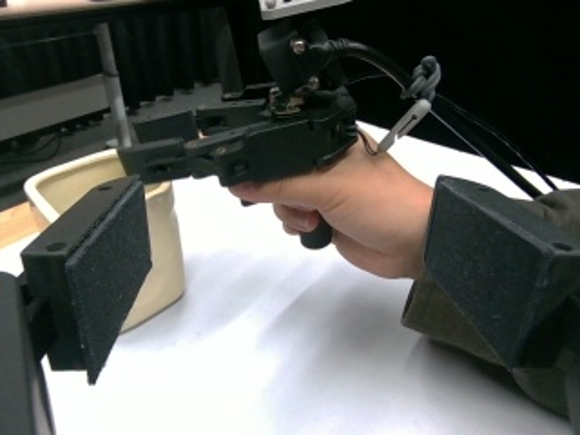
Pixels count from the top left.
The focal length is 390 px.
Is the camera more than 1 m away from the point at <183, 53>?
yes
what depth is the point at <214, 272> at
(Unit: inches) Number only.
13.6
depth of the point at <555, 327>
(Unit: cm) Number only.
8.0
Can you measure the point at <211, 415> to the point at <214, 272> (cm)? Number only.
13.0
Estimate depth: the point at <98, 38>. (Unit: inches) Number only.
60.5
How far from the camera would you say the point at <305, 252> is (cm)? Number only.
37.3
